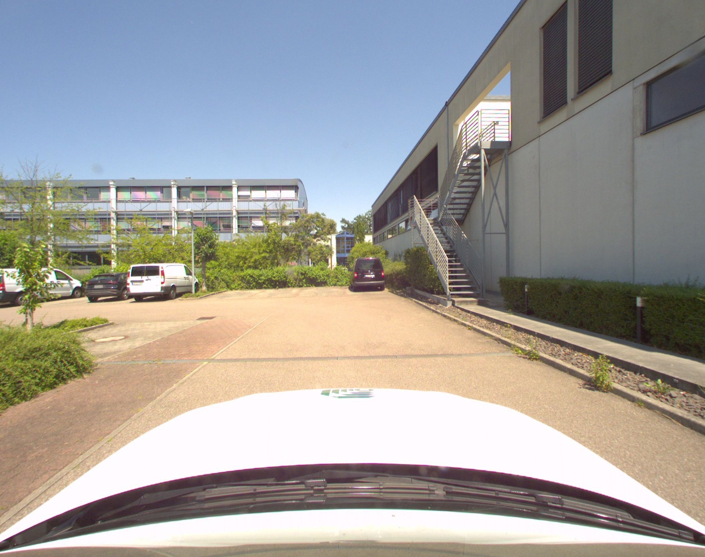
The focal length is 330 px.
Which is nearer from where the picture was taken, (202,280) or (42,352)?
(42,352)

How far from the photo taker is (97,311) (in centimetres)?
1354

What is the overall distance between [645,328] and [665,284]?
94 centimetres

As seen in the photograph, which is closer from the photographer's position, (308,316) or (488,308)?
(488,308)

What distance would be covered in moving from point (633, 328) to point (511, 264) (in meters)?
5.75

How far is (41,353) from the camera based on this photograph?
434cm

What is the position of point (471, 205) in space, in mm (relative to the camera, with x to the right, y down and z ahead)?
(5045, -3074, 13888)

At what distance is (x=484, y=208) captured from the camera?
10.8m

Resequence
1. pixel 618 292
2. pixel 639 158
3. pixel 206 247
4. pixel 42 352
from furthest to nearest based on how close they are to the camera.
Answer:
pixel 206 247 > pixel 639 158 > pixel 618 292 > pixel 42 352

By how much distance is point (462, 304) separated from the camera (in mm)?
10173

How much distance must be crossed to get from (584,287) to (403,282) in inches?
435

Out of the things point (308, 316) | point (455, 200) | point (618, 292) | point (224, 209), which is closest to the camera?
point (618, 292)

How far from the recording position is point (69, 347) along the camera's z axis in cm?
478

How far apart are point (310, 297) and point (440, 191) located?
774 cm

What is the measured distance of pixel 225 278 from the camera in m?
21.4

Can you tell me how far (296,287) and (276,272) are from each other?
163 centimetres

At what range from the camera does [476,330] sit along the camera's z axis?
7.43m

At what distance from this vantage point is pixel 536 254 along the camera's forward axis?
9.73 metres

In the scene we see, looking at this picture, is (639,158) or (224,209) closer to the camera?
(639,158)

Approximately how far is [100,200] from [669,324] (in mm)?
40537

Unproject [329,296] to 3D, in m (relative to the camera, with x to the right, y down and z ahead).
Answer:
(-1.15, 0.85, 15.72)

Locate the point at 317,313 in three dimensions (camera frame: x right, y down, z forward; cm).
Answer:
(-118, 113, 1069)

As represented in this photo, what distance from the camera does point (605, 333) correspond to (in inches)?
234
